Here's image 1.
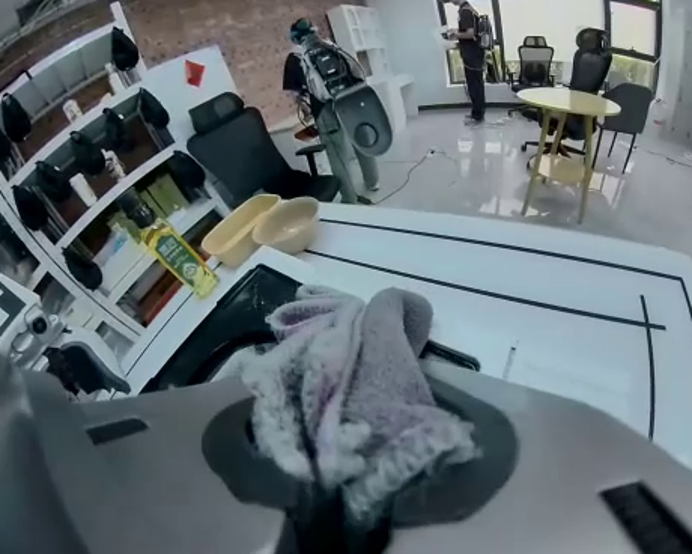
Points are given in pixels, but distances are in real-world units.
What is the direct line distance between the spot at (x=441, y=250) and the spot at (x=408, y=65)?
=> 4.54 meters
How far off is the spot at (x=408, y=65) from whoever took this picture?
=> 2.87 meters
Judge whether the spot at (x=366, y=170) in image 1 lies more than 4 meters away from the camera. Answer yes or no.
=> No
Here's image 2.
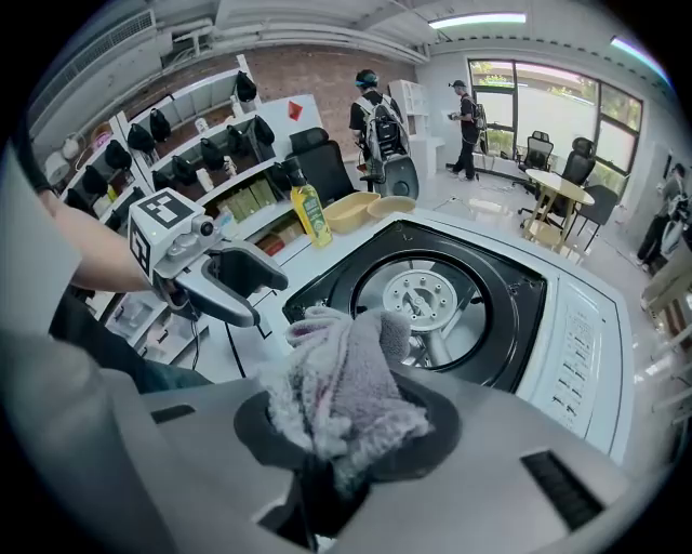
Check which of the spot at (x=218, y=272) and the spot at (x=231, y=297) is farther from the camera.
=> The spot at (x=218, y=272)
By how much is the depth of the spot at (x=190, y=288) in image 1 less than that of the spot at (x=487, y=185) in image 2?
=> 1.86 meters
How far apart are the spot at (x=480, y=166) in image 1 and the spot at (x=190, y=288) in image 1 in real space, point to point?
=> 2.31 meters
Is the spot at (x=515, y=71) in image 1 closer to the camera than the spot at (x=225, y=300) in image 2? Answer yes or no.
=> No
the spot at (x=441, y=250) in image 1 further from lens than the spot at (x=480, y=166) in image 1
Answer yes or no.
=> No
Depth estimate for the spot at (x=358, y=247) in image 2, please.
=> 0.23 meters
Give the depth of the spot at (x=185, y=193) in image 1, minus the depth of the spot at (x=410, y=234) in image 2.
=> 1.28 meters
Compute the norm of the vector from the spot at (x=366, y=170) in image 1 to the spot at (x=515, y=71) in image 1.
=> 3.39 meters
